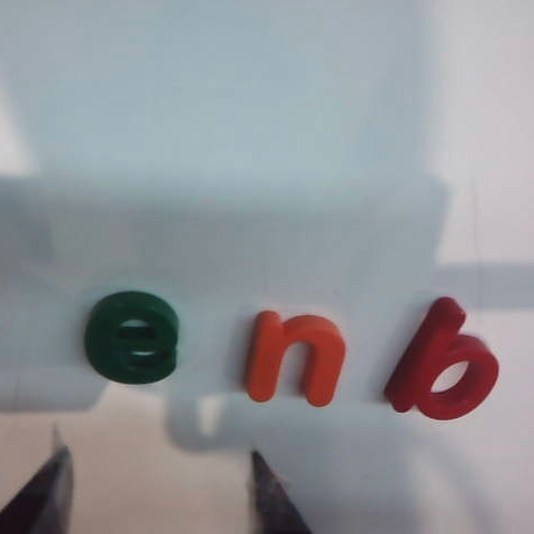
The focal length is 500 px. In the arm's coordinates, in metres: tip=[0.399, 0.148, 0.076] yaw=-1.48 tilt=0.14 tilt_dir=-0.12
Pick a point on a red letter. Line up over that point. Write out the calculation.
Red letter: pixel (437, 347)
Where the gripper would land: (167, 367)
Gap right in the image ≈ 0.066 m
Gap up in the image ≈ 0.005 m
Image right, in the arm's axes = (cos(yaw), sin(yaw)) = (cos(-1.48), sin(-1.48)) = (0.091, -0.996)
Image up, in the arm's axes = (-sin(yaw), cos(yaw)) = (0.996, 0.091)
Move = gap right × image right + gap up × image up = 0.066 × (0.091, -0.996) + 0.005 × (0.996, 0.091) = (0.011, -0.065) m
Target = tip + move = (0.399, 0.148) + (0.011, -0.065) = (0.410, 0.083) m
Distance to move = √(0.011² + (-0.065)²) = 0.066 m
Lined up before moving (within 0.02 m)? 0.066 ≥ 0.02, so no
